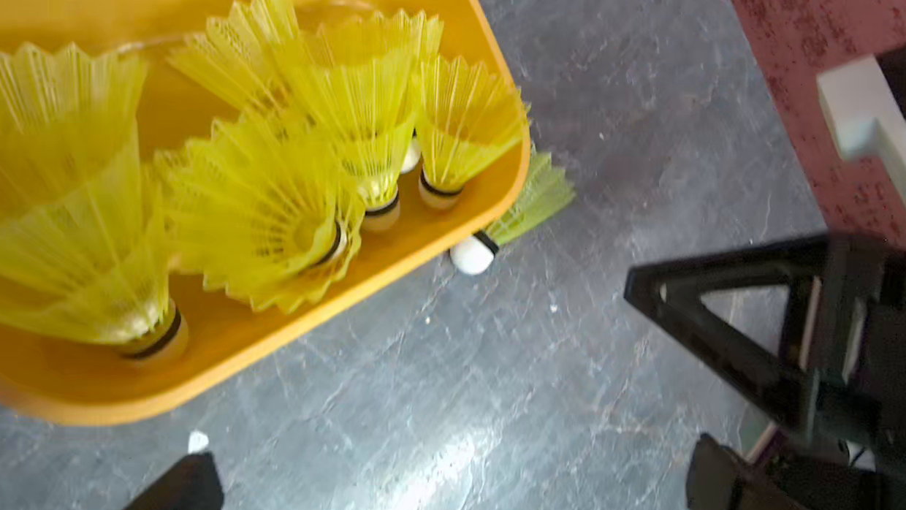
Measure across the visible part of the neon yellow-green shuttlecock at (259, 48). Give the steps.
True span ≈ 5.2 cm
Edges: (214, 94), (295, 13)
Span in the image = √((295 - 214)² + (94 - 13)²) = 115 px
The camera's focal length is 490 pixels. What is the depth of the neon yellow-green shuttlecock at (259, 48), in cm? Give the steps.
Depth = focal length × true span / span in the image = 490 × 5.2 / 115 = 22.2 cm
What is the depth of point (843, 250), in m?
0.162
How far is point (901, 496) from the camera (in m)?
0.310
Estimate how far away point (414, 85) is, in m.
0.229
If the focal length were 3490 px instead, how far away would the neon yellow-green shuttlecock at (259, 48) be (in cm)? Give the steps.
Depth = focal length × true span / span in the image = 3490 × 5.2 / 115 = 157.8 cm
